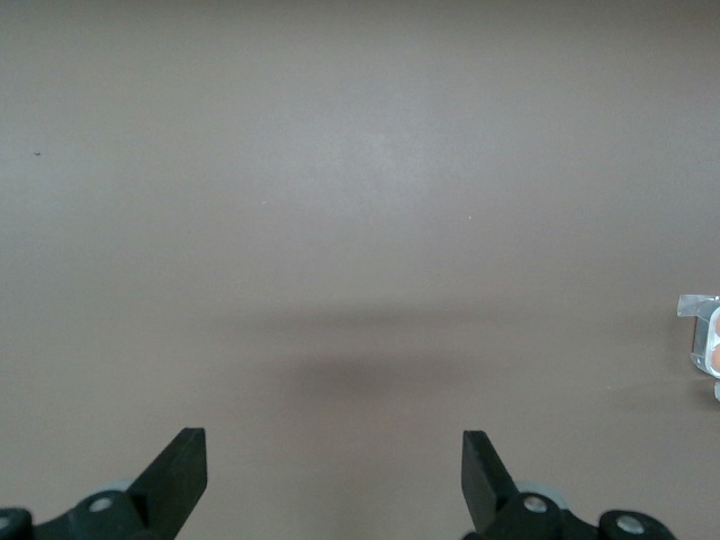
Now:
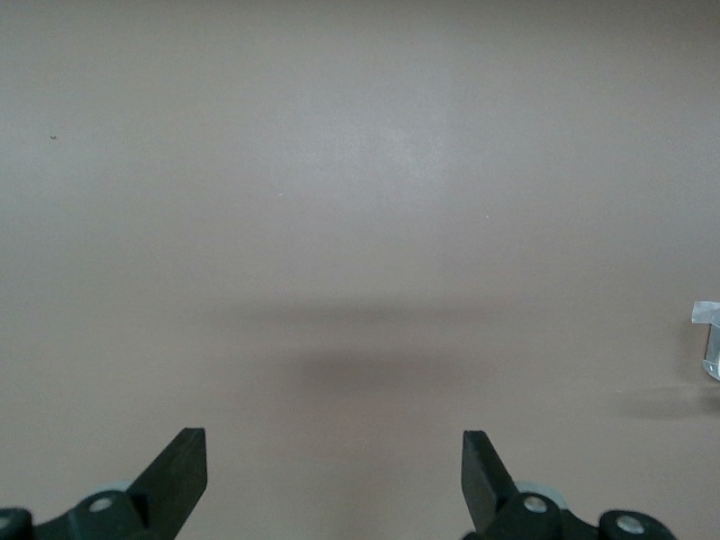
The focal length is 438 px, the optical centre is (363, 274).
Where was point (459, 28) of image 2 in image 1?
[434, 33]
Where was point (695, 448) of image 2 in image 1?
[688, 442]
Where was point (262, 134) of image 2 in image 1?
[243, 143]
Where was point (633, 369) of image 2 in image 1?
[622, 365]
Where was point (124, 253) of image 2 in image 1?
[110, 266]
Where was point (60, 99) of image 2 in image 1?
[42, 116]
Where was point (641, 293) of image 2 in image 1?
[627, 288]
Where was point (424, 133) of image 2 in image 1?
[404, 137]
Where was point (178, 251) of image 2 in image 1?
[164, 262]
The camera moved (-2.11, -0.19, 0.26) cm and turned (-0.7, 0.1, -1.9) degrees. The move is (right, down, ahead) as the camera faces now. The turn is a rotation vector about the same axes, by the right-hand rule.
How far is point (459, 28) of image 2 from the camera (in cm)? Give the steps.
Match in image 1: (434, 33)
Lens distortion: small
With the camera's turn undone = (434, 33) rotated by (0.7, -0.1, 1.9) degrees = (442, 29)
Parallax in x = 442 − 459 = -17 px
Pixels from centre = 442 − 363 = 79 px
Depth = (focal length × move right − pixels from centre × move ahead) ÷ parallax = (438 × (-2.11) − 79 × 0.26) ÷ (-17) = (-924.18 − 20.54) ÷ (-17) = -944.72 ÷ (-17) = 55.6 cm
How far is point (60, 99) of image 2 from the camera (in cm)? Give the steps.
Match in image 1: (42, 116)
Lens distortion: small
With the camera's turn undone = (42, 116) rotated by (0.7, -0.1, 1.9) degrees = (45, 99)
Parallax in x = 45 − 60 = -15 px
Pixels from centre = 45 − 363 = -318 px
Depth = (focal length × move right − pixels from centre × move ahead) ÷ parallax = (438 × (-2.11) − (-318) × 0.26) ÷ (-15) = (-924.18 − (-82.68)) ÷ (-15) = -841.5 ÷ (-15) = 56.1 cm
